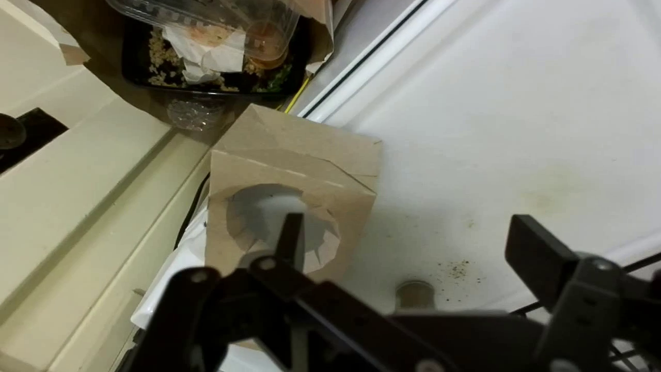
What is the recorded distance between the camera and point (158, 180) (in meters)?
0.534

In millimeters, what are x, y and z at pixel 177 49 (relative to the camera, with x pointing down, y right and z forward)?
(-168, -191, 462)

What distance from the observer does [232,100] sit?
49.9cm

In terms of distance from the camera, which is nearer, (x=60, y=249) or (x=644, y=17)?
(x=644, y=17)

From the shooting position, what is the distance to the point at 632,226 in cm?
31.9

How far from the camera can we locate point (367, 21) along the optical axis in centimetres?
40.6

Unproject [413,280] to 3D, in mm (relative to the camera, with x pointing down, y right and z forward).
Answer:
(95, 81, 384)

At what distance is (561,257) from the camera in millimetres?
123

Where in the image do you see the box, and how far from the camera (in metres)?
(310, 155), 0.263 metres

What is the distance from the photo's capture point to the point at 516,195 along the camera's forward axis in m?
0.313

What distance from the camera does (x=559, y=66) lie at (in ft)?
0.826

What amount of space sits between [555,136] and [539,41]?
0.241 ft

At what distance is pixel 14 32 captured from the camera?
61.3 cm

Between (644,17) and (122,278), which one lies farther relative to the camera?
(122,278)

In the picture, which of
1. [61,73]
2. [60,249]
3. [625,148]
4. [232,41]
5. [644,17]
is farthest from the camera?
[61,73]

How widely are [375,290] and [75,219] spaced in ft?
1.097

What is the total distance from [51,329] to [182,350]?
0.379 metres
